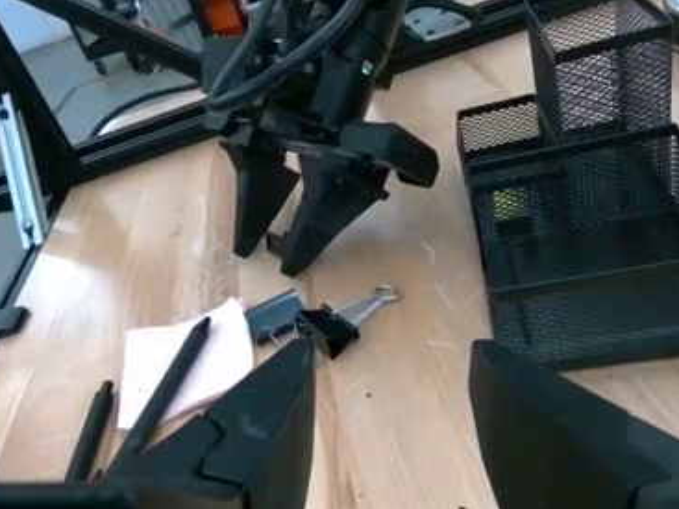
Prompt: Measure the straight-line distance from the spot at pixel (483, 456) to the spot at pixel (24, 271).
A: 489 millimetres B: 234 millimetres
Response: A

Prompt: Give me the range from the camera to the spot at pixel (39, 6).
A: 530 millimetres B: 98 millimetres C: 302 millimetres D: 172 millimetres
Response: A

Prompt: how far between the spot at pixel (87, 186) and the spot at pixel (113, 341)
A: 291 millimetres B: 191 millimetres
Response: A

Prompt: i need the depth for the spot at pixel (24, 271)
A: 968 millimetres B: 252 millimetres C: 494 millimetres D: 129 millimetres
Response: C

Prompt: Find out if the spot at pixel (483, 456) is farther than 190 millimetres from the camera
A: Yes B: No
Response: B

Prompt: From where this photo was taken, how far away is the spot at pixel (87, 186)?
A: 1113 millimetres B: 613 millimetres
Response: B

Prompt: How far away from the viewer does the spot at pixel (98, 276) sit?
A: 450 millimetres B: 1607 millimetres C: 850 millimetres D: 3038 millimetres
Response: A

